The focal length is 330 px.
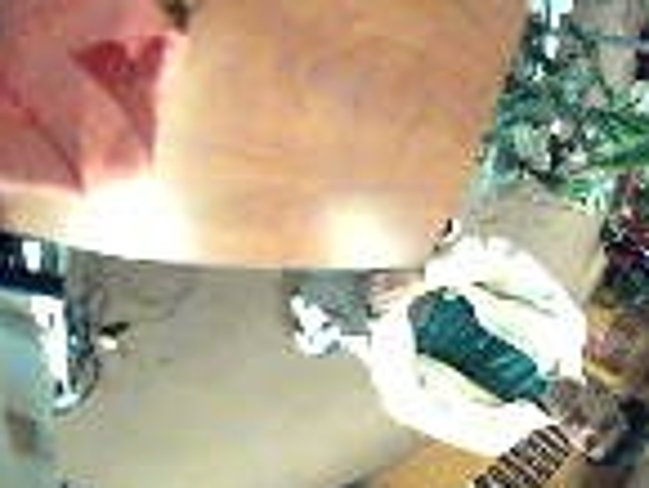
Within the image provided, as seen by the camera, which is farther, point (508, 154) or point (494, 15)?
point (508, 154)

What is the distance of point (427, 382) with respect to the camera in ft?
2.852

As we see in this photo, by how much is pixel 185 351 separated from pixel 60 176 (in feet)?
4.771

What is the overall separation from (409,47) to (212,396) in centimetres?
183.0

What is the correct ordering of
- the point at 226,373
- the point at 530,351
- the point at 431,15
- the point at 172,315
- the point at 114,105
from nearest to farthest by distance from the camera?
the point at 114,105
the point at 431,15
the point at 530,351
the point at 172,315
the point at 226,373

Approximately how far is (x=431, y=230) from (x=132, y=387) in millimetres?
1555

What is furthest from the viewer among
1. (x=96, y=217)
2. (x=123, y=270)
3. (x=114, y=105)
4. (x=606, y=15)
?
(x=606, y=15)

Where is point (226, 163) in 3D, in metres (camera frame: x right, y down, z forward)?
(-0.086, -0.065, 0.282)

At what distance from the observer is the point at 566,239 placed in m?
3.272

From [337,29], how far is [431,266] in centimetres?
65.6

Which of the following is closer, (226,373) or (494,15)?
(494,15)

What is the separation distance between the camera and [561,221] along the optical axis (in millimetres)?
2950

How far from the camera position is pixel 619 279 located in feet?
16.476

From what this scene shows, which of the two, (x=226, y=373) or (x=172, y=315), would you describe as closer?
(x=172, y=315)

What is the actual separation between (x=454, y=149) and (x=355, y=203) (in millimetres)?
163

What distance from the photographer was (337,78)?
283 mm

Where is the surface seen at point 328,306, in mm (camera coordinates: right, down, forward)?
(10, 151, 842)

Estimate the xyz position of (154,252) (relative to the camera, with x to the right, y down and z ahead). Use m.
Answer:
(-0.153, 0.016, 0.299)

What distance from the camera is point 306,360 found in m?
1.885

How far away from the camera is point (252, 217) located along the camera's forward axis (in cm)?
32.6

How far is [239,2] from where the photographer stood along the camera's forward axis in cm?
20.7

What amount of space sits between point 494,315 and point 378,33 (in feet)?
2.559

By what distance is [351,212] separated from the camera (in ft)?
1.266
